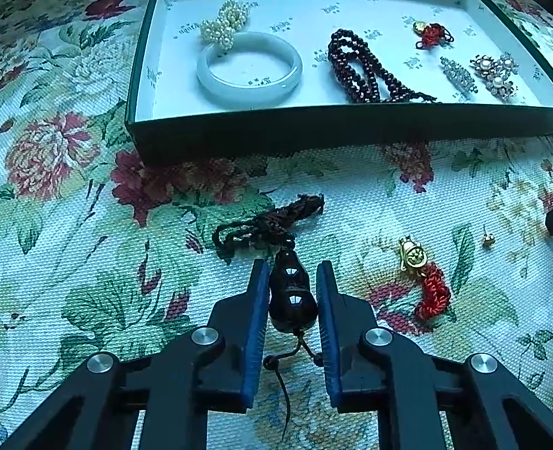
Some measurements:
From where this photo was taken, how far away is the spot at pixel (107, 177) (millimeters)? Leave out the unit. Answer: 173
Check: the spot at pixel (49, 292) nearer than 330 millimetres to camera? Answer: yes
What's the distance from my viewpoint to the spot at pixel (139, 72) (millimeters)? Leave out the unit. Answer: 168
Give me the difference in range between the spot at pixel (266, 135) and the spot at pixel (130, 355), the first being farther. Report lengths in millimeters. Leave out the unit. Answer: 34
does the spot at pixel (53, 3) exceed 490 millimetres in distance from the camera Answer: no
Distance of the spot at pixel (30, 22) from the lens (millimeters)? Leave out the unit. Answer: 274
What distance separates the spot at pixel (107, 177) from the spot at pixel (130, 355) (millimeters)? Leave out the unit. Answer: 96
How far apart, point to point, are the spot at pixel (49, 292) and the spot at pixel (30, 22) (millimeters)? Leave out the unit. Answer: 348
